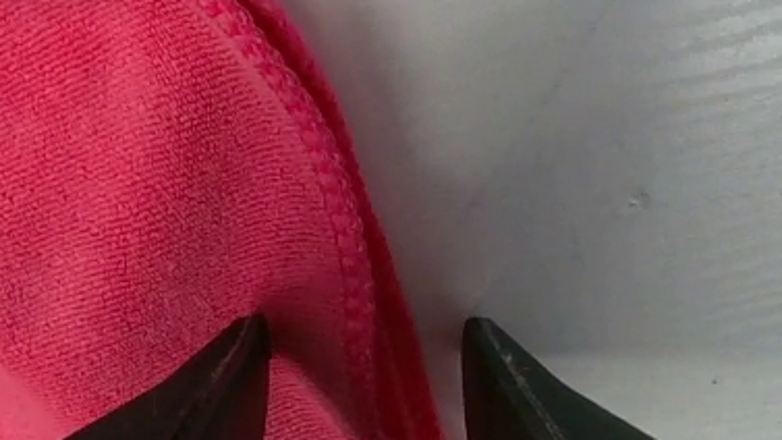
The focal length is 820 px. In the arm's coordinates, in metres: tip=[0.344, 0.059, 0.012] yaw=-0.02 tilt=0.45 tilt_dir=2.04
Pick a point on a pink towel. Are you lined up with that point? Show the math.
Pink towel: pixel (38, 148)
Where the gripper would land: (363, 337)
Error right in the picture ≈ -0.057 m
Error up in the picture ≈ 0.034 m
Picture right, in the arm's axes = (cos(yaw), sin(yaw)) = (cos(-0.02), sin(-0.02)) = (1.000, -0.020)
Picture up, in the arm's axes = (-sin(yaw), cos(yaw)) = (0.020, 1.000)
Move = error right * picture right + error up * picture up = -0.057 * (1.000, -0.020) + 0.034 * (0.020, 1.000) = (-0.056, 0.035) m
Target = tip + move = (0.344, 0.059) + (-0.056, 0.035) = (0.288, 0.094) m
Distance to move = sqrt((-0.056)^2 + 0.035^2) = 0.066 m
Lined up (within 0.02 m)? 0.066 >= 0.02, so no
